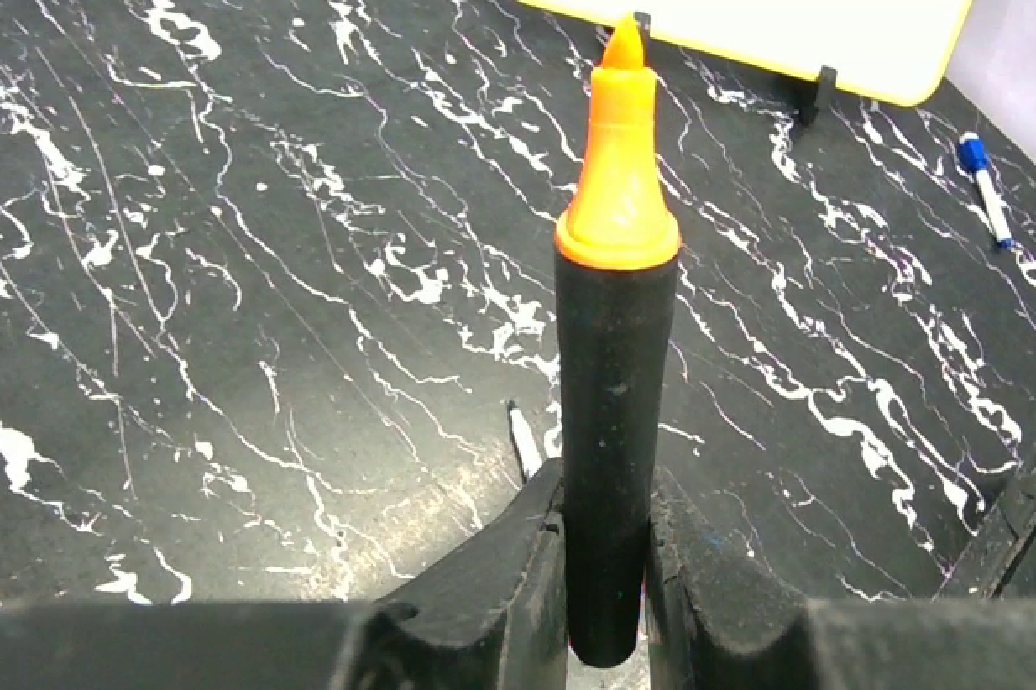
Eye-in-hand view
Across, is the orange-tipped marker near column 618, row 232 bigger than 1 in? no
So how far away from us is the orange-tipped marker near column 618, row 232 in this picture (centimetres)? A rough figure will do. 9
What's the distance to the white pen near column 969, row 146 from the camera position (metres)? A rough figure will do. 0.60
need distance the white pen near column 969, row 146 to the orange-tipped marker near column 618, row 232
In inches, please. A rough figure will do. 24
